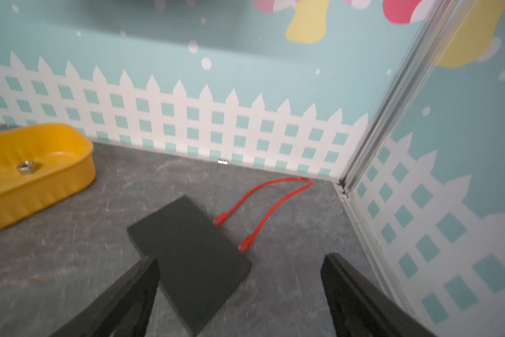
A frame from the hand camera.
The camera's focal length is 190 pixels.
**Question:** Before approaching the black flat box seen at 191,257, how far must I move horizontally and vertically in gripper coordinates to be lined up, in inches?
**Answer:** left by 2.7, down by 5.1

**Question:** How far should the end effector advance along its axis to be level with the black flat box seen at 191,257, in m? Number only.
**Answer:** 0.112

